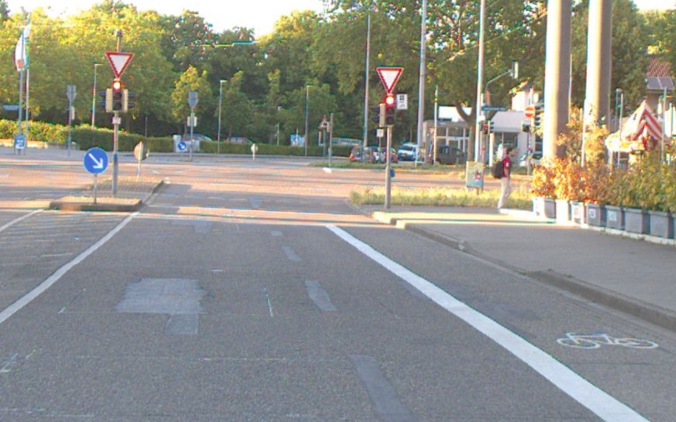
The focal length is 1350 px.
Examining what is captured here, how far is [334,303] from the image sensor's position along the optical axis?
1365 centimetres

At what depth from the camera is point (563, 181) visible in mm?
29436

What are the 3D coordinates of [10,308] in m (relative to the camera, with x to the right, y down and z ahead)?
(-3.07, 0.87, 12.55)

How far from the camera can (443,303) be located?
13693mm

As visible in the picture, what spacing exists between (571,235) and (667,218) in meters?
2.18

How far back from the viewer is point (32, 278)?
50.3ft

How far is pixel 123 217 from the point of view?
28.6m

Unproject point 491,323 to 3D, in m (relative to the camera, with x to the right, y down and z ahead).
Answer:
(1.35, 0.95, 12.08)

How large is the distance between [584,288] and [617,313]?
1925 mm

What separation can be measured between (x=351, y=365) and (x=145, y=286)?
5.79 metres

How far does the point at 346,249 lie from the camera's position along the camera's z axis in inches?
833

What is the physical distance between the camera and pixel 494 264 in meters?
18.9

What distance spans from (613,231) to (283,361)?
1723 centimetres

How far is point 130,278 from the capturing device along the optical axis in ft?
52.0

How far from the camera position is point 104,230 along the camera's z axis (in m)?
24.5

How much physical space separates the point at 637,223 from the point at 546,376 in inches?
627

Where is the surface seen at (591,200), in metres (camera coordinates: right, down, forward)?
(5.36, -0.22, 28.88)
